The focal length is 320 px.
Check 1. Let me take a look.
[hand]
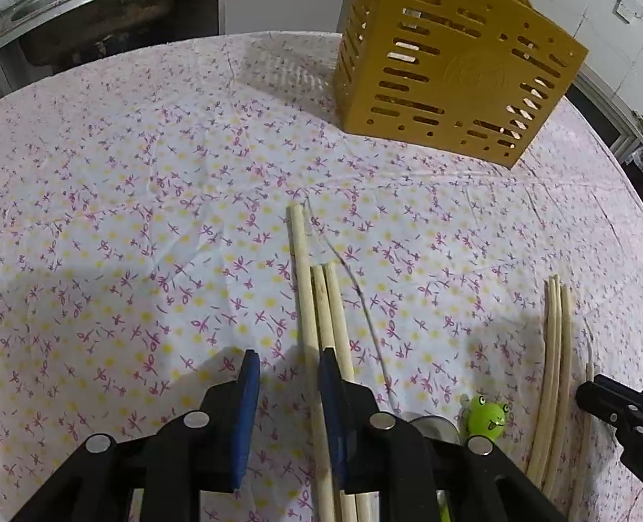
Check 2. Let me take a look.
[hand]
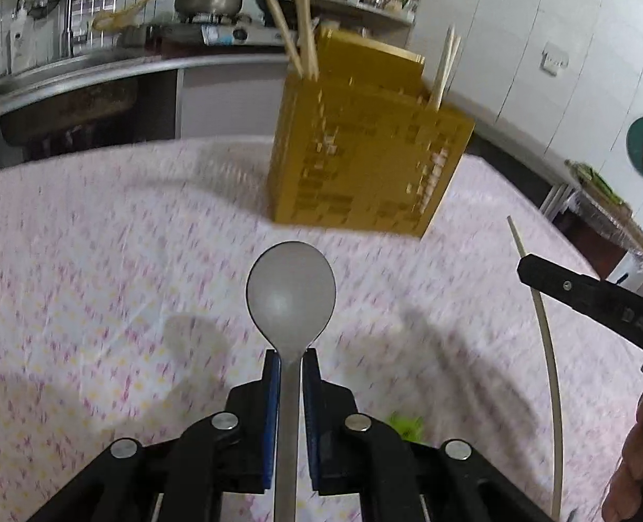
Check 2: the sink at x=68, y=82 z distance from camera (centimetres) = 49.2
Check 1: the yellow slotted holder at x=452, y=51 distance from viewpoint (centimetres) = 15.2
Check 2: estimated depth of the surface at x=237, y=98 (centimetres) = 104.2
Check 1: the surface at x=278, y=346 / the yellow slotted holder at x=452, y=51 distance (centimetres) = 18.9
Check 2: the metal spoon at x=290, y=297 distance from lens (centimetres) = 13.5
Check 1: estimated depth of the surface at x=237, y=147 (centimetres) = 18.4
